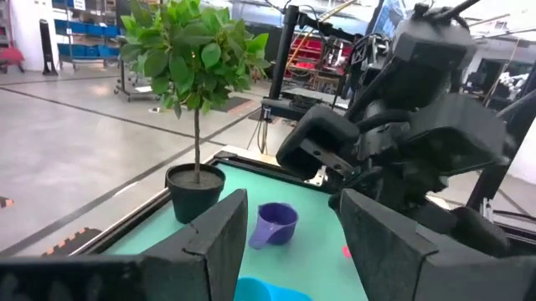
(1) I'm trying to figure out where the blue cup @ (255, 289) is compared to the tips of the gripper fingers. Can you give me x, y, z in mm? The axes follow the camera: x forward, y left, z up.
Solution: (295, 32, -186)
